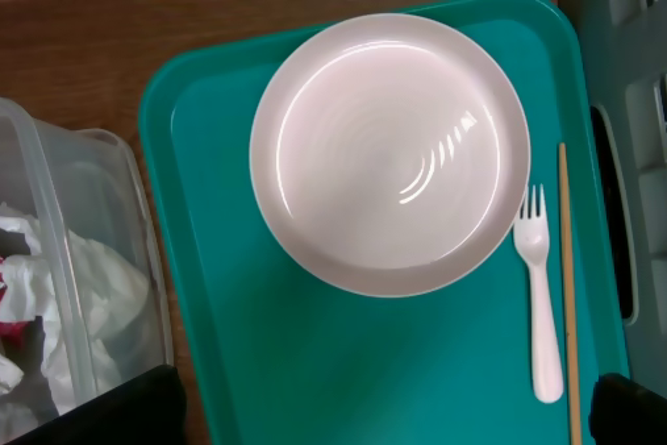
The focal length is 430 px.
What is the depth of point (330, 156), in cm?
29.6
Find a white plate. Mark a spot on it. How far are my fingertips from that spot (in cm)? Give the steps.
Where the fingertips would meet: at (385, 389), depth: about 9.5 cm
White plate: at (391, 150), depth: about 29.7 cm
Ahead = object depth - fingertip depth = 29.7 - 9.5 = 20.2 cm
Right of the fingertips: about 0.2 cm
Down from the fingertips: about -9.4 cm
Distance = sqrt(ahead^2 + right^2 + down^2) = sqrt(20.2^2 + 0.2^2 + (-9.4)^2) = 22.3 cm
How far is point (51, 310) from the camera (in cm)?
24.9
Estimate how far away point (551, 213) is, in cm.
30.5
